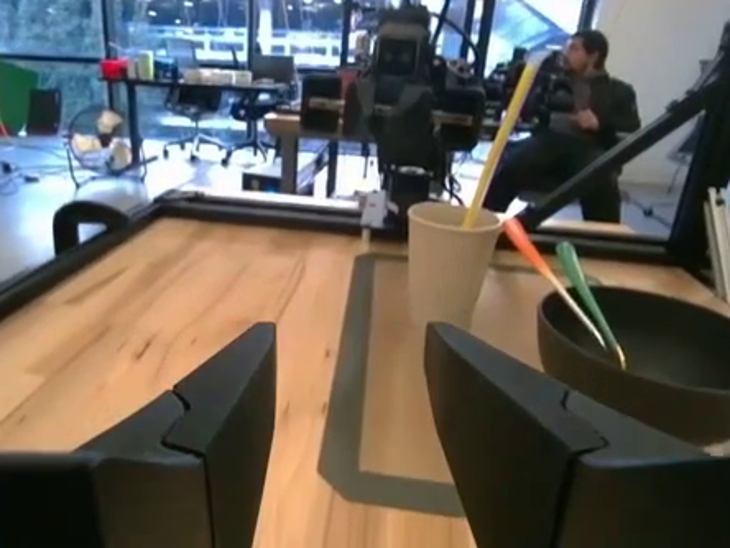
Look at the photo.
how far left or right do the fingers have to go to be in line with the black bowl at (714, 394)
Use inches. Answer in JSON. Count right as positive. Answer: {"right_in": 8.5}
If you want to line up with the green spoon, is it a left or a right move? Answer in JSON. Answer: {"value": "right"}
What's the forward offset of the green spoon from the fingertips along the tool axis, in inches? Answer in JSON. Answer: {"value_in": 12.4}
Tell me whether the jaws would still fall short of the black bowl once pushed 12 in along their axis. Answer in JSON. Answer: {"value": false}
